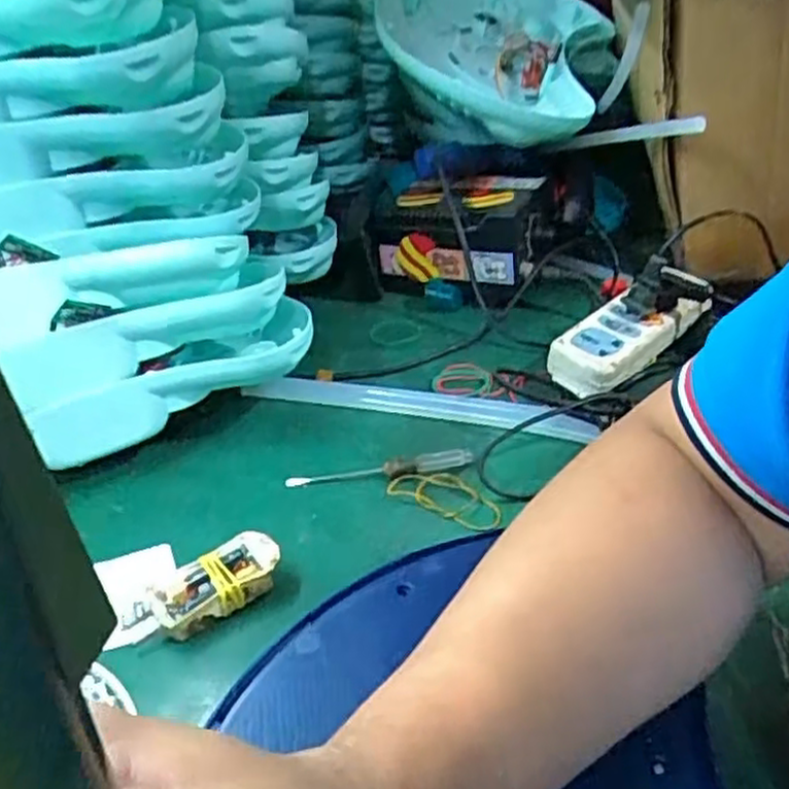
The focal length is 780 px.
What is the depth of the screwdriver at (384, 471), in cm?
54.9
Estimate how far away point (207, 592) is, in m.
0.452
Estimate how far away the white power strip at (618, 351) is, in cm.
62.2
